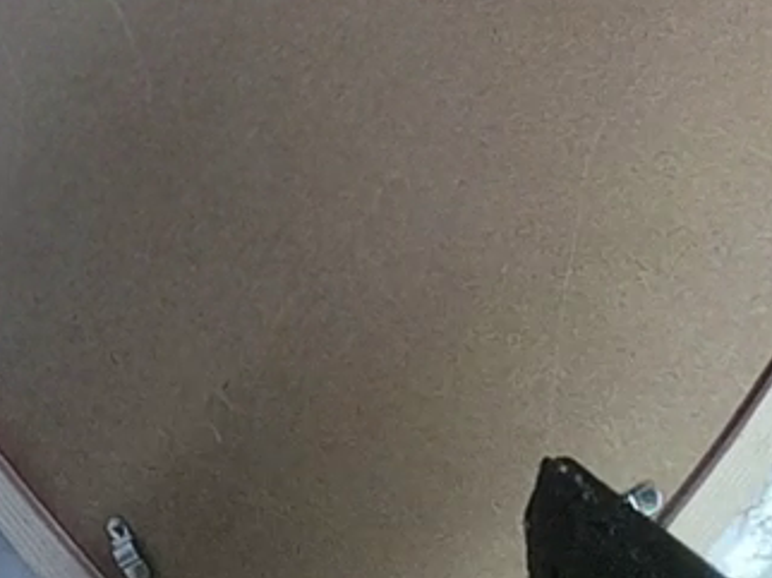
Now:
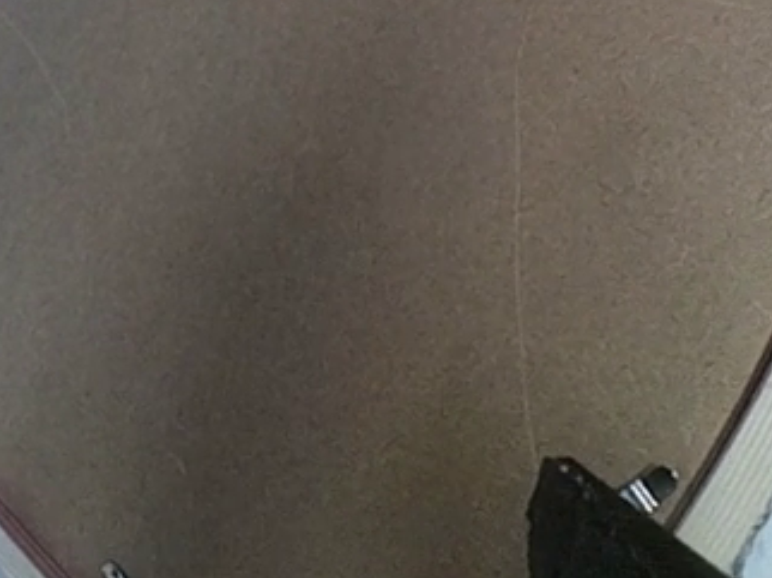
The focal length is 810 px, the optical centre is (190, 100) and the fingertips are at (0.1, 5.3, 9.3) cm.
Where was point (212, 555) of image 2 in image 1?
[231, 521]
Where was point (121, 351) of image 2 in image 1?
[171, 318]
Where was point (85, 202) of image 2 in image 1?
[156, 172]
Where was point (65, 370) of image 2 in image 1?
[102, 326]
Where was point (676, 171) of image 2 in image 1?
[696, 264]
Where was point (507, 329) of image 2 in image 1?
[545, 360]
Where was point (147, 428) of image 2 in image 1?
[186, 394]
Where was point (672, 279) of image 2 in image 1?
[678, 345]
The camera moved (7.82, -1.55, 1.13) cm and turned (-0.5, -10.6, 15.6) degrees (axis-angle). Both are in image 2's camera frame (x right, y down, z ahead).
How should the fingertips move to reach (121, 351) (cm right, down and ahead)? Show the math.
Same point in image 1: (171, 318)
Lens distortion: small
Without the rotation = (171, 318) rotated by (0.5, 10.6, -15.6) degrees = (380, 291)
Disparity in x = 380 - 121 = 259 px
Pixels from centre = 380 - 190 = 190 px
Depth = (focal length × move right - pixels from centre × move ahead) / disparity = (810 × 7.82 - 190 × 1.13) / 259 = (6334.2 - 214.7) / 259 = 6119.5 / 259 = 23.6 cm
Right of the camera ≈ -2.1 cm
Down from the camera ≈ 7.6 cm
Offset = (right, down, depth) - fingertips = (-2.1, 7.6, 23.6) - (0.1, 5.3, 9.3) = (-2.2, 2.3, 14.3) cm
Would closing now pinch that exact spot? no
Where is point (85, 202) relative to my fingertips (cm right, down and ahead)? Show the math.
Same point in image 1: (156, 172)
Lens distortion: small
Without the rotation = (156, 172) rotated by (0.5, 10.6, -15.6) degrees = (325, 152)
Disparity in x = 325 - 85 = 240 px
Pixels from centre = 325 - 190 = 135 px
Depth = (focal length × move right - pixels from centre × move ahead) / disparity = (810 × 7.82 - 135 × 1.13) / 240 = (6334.2 - 152.55) / 240 = 6181.65 / 240 = 25.8 cm
Right of the camera = (x - centre x) × depth / focal length = (85 - 190) × 25.8 / 810 = -3.3 cm
Down from the camera = (y - centre y) × depth / focal length = (202 - 100) × 25.8 / 810 = 3.2 cm
Offset = (right, down, depth) - fingertips = (-3.3, 3.2, 25.8) - (0.1, 5.3, 9.3) = (-3.4, -2.1, 16.5) cm
Would closing now pinch that exact spot? no
